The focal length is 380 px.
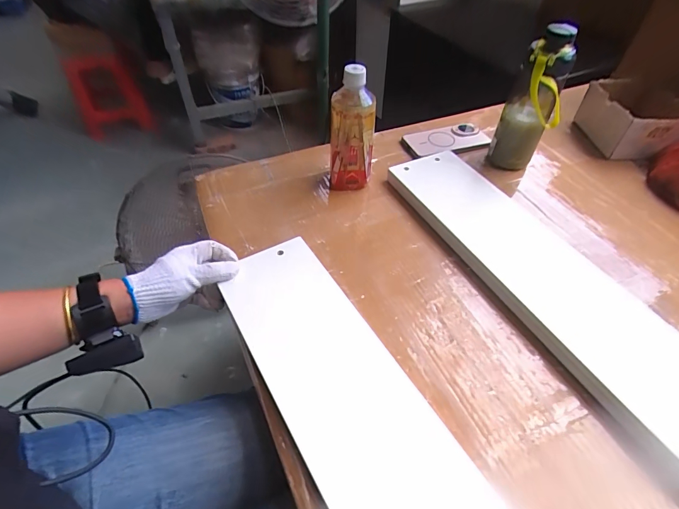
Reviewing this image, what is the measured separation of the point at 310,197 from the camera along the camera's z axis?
60.1cm

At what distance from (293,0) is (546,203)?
3.461 ft

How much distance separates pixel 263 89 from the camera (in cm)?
232.0

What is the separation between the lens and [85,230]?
1915 mm

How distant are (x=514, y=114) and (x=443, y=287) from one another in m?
0.346

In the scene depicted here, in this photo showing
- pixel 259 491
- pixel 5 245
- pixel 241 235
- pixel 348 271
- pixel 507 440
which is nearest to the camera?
pixel 507 440

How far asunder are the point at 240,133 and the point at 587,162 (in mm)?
2032

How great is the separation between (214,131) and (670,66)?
224.2 centimetres

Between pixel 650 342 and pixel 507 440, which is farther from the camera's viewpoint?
pixel 650 342

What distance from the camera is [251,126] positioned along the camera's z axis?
2251mm

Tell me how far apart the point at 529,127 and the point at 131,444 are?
0.719 m

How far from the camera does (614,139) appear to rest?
2.213ft

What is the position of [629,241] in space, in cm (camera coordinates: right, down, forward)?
(44.0, -2.0, 57.0)

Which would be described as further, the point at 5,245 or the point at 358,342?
the point at 5,245

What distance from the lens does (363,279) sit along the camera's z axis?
19.91 inches

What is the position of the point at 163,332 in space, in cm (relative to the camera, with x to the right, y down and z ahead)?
(-65.0, 28.9, 138.8)

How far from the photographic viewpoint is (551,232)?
22.33 inches

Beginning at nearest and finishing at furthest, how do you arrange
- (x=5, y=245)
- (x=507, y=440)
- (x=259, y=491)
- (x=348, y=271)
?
1. (x=507, y=440)
2. (x=259, y=491)
3. (x=348, y=271)
4. (x=5, y=245)

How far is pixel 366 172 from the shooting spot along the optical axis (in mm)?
610

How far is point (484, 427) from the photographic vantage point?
381 mm

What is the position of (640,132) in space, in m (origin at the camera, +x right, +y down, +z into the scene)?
(0.530, -0.214, 0.662)

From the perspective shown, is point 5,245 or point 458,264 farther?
point 5,245

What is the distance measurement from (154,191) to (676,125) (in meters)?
1.392
